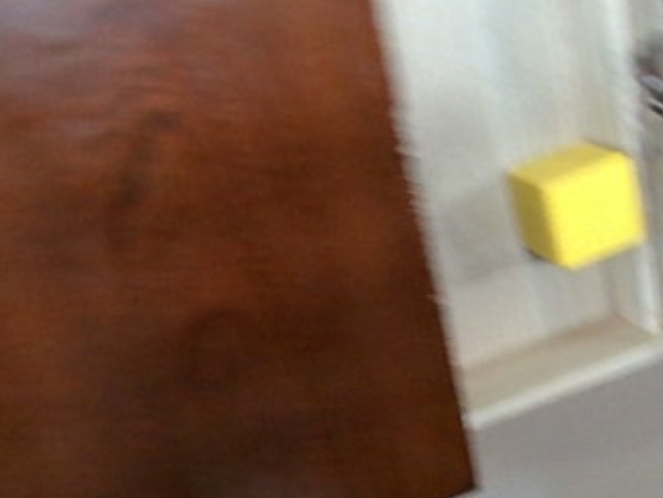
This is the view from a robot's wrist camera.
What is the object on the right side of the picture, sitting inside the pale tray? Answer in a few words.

A yellow cube

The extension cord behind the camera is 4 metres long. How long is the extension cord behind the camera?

The extension cord is 4 metres long.

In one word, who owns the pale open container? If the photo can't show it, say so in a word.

Unknown

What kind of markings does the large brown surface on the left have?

It has a dark, streaky wood grain with a few darker patches.

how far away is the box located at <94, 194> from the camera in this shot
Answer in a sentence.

It's 32.3 cm away.

